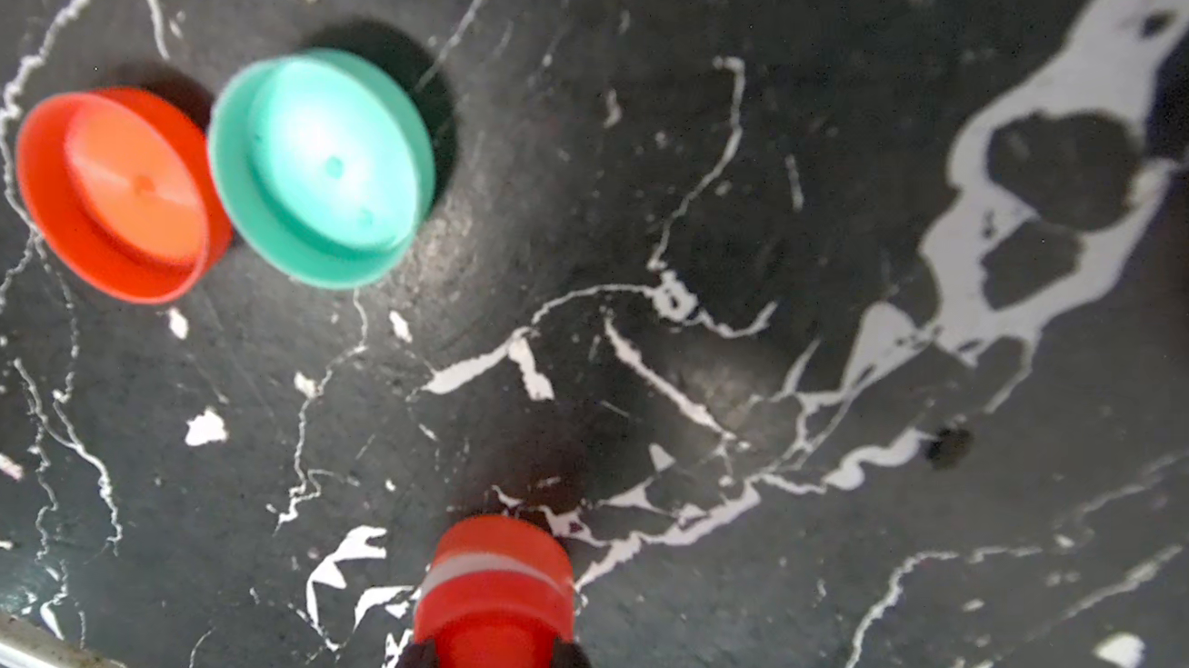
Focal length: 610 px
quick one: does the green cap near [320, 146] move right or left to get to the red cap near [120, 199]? Left.
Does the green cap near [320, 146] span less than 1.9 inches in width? Yes.
